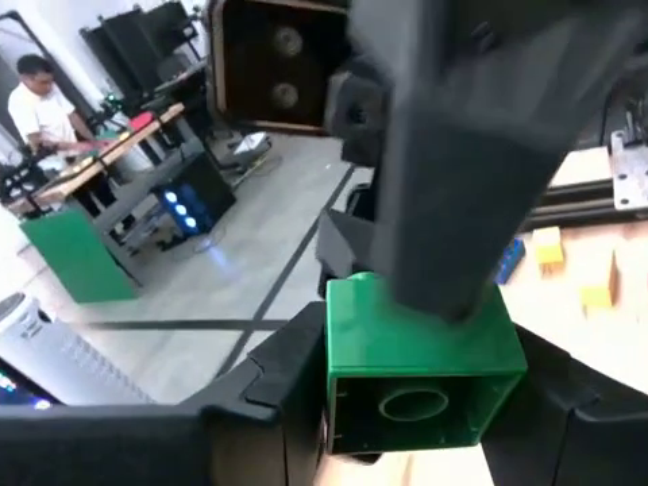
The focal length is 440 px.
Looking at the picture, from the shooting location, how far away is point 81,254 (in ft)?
10.304

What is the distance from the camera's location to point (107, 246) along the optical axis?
3.089 meters

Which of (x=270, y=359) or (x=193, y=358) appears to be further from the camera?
(x=193, y=358)

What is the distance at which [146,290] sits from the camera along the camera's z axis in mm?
3207

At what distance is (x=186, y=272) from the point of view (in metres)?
3.166

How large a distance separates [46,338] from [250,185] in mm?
2950

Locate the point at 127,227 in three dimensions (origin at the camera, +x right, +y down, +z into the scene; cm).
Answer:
(-151.0, -11.9, 349.0)

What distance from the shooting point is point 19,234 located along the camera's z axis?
12.037 ft

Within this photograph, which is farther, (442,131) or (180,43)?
(180,43)

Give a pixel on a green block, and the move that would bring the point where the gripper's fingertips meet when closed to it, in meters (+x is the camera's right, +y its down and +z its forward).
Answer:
[420, 365], offset (-0.003, -0.001, -0.040)

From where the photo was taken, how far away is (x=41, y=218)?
3066 mm

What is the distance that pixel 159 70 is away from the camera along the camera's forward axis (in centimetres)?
374.6

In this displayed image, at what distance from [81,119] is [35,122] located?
30.1cm

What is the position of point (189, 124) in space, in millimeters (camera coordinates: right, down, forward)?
(-1123, -995, 3778)

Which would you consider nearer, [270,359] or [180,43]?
[270,359]

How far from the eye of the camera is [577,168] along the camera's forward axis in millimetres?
625

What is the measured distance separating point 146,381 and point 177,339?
27.3 centimetres

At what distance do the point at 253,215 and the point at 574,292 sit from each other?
3.064m
